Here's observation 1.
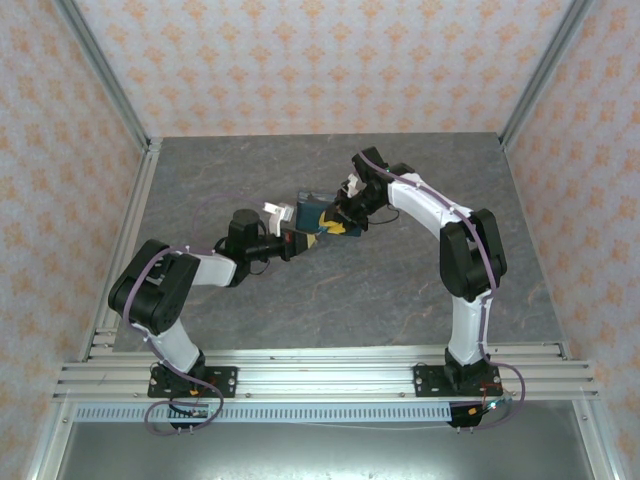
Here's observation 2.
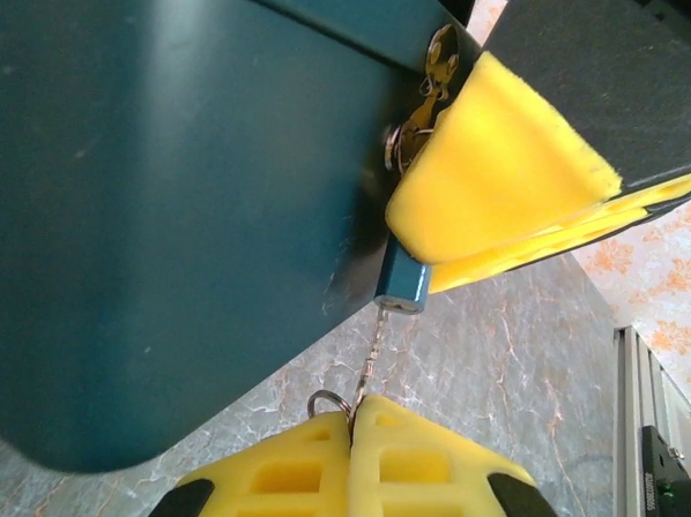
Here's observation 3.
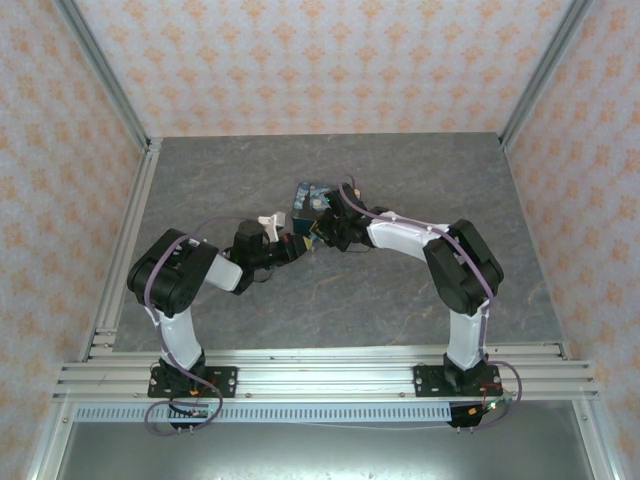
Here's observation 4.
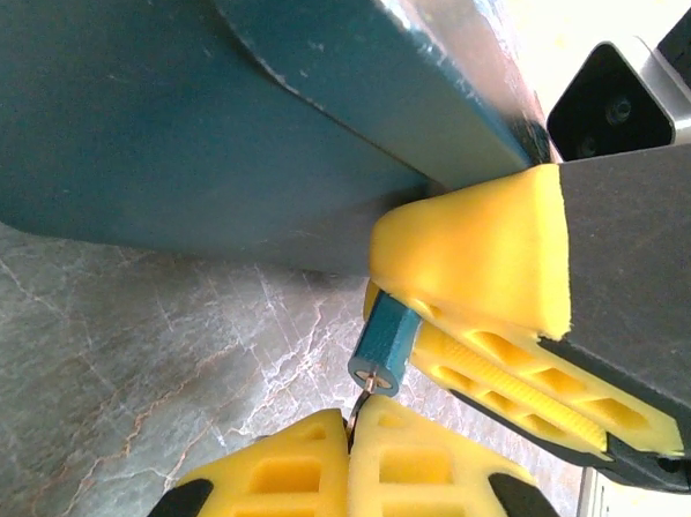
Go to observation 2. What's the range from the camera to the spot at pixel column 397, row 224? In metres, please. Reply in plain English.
The camera sees the spot at pixel column 397, row 224 at a depth of 0.086 m.
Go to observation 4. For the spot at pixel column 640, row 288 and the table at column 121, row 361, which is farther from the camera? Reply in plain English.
Of the spot at pixel column 640, row 288 and the table at column 121, row 361, the one with the larger depth is the table at column 121, row 361.
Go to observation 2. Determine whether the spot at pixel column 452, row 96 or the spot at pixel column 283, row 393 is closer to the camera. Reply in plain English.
Of the spot at pixel column 452, row 96 and the spot at pixel column 283, row 393, the shallower in depth is the spot at pixel column 452, row 96.
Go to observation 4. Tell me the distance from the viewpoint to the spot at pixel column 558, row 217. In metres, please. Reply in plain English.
The depth of the spot at pixel column 558, row 217 is 0.081 m.
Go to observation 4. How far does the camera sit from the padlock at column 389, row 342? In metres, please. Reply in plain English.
The depth at the padlock at column 389, row 342 is 0.088 m.
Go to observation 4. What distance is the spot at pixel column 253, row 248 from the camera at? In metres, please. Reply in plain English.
Judging by eye, the spot at pixel column 253, row 248 is 0.110 m from the camera.
